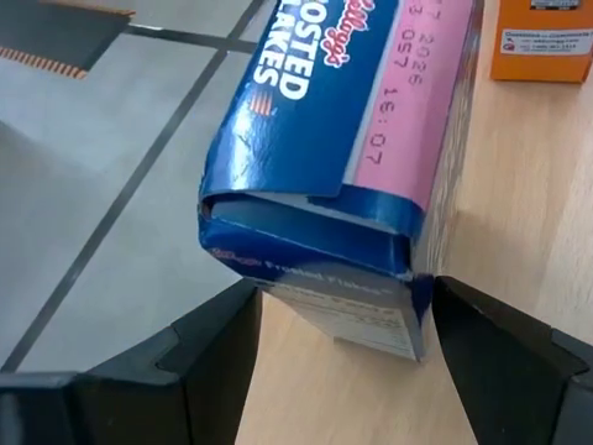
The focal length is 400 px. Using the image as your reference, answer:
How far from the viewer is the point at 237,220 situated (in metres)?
0.063

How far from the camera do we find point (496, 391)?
0.243 feet

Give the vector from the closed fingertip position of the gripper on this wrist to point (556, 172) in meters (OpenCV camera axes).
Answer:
(0.098, -0.042, 0.059)

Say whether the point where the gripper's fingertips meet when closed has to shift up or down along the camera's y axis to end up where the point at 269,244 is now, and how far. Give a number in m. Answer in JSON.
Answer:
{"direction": "up", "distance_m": 0.017}

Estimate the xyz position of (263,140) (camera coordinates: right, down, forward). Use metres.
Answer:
(-0.005, -0.012, 0.061)

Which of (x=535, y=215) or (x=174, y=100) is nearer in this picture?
(x=535, y=215)

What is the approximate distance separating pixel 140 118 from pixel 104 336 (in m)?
0.993

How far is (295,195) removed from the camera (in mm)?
58

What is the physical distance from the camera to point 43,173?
1934mm

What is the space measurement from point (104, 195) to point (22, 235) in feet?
1.391

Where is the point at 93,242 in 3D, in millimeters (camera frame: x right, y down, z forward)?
(-816, 82, 1644)

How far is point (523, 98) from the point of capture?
0.617ft

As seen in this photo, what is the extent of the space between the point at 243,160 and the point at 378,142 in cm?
2.0

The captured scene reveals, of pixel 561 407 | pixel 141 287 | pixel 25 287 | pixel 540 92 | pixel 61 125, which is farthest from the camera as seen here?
pixel 61 125

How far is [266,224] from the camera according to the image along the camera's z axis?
0.202 feet

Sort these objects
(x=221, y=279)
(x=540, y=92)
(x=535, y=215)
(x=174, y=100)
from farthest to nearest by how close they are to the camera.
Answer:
(x=174, y=100), (x=221, y=279), (x=540, y=92), (x=535, y=215)

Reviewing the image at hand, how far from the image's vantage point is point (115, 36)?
7.391 ft

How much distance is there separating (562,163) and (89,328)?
5.294ft

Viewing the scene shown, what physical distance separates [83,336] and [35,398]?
1655mm

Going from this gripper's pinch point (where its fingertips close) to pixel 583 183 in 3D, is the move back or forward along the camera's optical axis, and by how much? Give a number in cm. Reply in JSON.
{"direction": "forward", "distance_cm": 5.4}

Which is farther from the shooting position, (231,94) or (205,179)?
(231,94)

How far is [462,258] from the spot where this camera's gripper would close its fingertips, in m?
0.079

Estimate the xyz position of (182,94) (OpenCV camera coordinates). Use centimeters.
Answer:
(-52.0, -58.4, 185.5)

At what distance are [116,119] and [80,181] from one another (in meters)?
0.339

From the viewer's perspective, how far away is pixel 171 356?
0.209 ft

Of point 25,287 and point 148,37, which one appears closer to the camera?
point 25,287

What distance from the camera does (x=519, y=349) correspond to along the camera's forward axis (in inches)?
2.61
